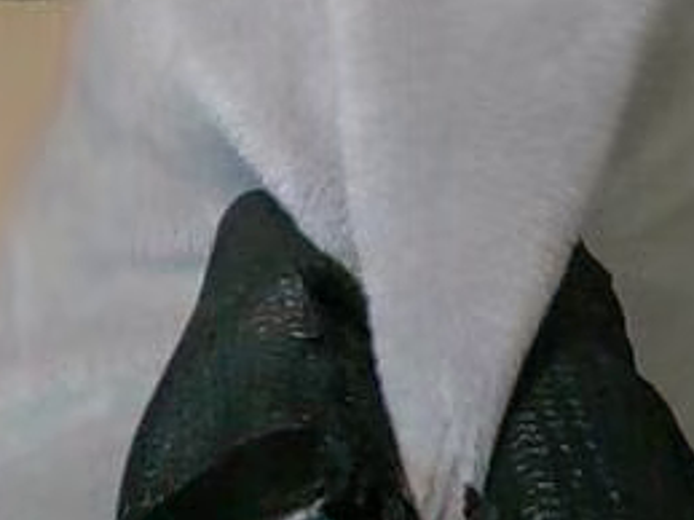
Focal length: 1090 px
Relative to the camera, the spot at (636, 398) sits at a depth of 2.6 in.
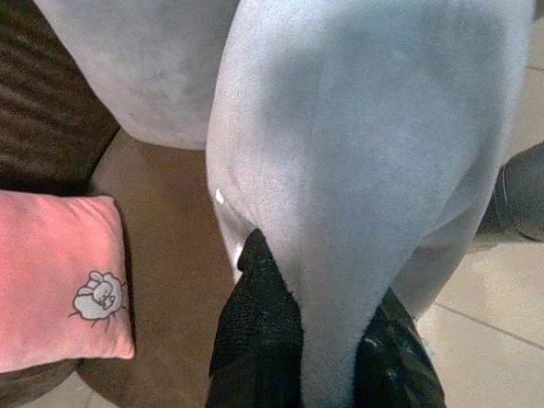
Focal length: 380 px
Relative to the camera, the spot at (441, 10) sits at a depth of 3.0 in.
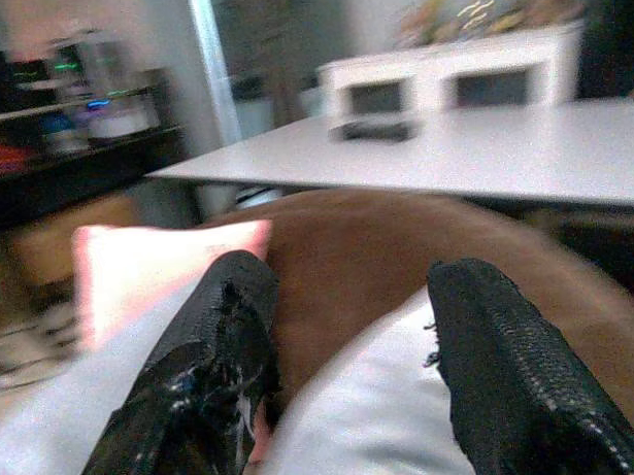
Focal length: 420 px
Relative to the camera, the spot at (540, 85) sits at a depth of 40.9 in.
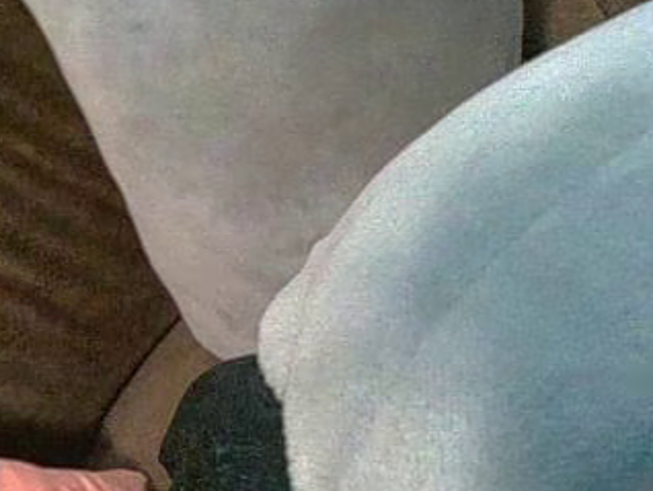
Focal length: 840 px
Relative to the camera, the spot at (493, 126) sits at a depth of 2.9 in.
